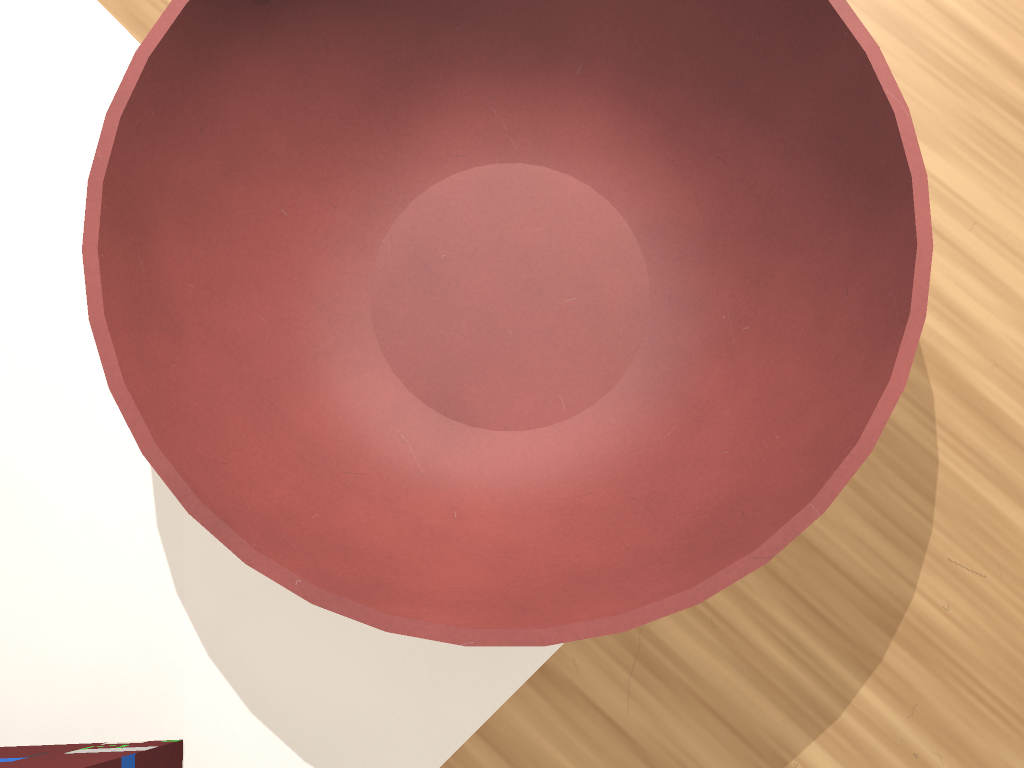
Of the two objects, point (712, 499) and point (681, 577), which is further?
point (712, 499)

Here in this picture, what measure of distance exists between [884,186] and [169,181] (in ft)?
0.478

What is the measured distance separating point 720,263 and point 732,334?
1.8cm

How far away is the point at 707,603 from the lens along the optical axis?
0.259 meters

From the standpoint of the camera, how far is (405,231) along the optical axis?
27.3 cm

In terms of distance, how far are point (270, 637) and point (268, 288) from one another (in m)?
0.078

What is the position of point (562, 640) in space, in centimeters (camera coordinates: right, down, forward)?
(0.9, 4.5, 20.1)

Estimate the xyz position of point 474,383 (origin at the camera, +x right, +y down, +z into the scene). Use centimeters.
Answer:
(-0.9, 0.0, 26.5)

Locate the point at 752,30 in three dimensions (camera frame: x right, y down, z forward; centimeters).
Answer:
(5.2, -7.6, 24.6)

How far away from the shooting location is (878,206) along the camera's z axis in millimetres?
229

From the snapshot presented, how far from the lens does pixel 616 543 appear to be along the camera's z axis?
0.768ft

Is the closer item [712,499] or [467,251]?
[712,499]

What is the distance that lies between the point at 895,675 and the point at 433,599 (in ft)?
0.361

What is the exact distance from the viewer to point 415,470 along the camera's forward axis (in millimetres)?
256

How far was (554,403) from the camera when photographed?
0.865 feet

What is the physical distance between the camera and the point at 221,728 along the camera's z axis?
0.829 feet

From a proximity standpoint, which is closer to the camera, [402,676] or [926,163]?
[402,676]

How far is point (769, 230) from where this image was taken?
256mm

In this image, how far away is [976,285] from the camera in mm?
274

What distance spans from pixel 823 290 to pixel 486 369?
0.077 m

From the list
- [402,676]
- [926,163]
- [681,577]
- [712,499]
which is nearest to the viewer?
[681,577]

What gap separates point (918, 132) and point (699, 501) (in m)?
0.117

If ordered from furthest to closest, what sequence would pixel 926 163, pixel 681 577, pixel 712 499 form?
pixel 926 163 > pixel 712 499 > pixel 681 577
